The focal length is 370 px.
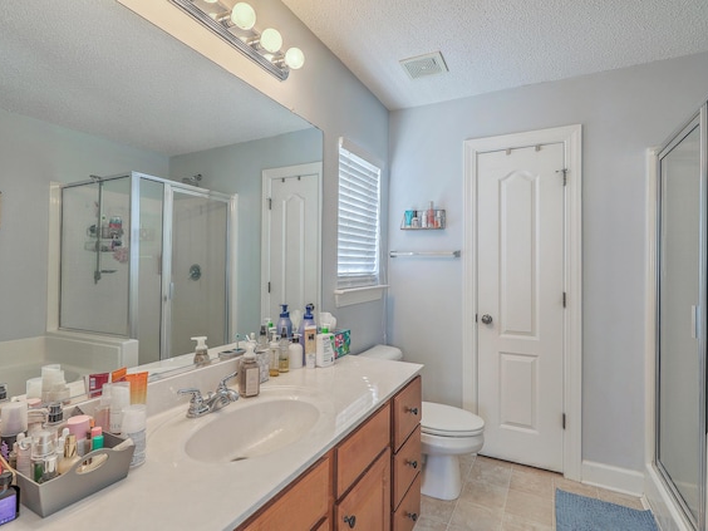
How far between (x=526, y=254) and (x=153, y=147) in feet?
6.87

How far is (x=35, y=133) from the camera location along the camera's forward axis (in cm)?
88

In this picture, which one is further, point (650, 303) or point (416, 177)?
point (416, 177)

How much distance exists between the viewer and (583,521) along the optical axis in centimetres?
184

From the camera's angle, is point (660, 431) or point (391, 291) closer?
point (660, 431)

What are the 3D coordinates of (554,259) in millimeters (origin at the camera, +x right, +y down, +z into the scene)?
(1214, -38, 2263)

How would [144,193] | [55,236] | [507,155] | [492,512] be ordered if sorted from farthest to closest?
[507,155]
[492,512]
[144,193]
[55,236]

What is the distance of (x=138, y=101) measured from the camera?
3.74 ft

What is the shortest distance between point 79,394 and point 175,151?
789 mm

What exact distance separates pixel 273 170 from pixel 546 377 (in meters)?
1.99

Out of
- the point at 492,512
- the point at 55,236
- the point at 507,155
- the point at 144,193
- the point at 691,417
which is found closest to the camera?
the point at 55,236

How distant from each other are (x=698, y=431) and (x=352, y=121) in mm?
2172

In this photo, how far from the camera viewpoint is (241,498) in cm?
73

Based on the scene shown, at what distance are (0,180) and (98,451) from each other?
63 centimetres

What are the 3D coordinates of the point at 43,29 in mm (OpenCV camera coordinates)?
(-766, -582, 906)

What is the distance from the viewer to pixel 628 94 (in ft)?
6.95

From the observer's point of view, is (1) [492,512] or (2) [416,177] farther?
(2) [416,177]

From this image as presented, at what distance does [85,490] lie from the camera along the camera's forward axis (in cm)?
72

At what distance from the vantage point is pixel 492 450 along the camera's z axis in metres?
2.41

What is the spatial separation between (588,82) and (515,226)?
92cm

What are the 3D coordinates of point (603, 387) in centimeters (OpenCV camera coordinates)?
(144, 70, 215)

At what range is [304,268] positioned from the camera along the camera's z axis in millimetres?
1810

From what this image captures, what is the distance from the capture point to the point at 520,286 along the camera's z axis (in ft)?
7.69
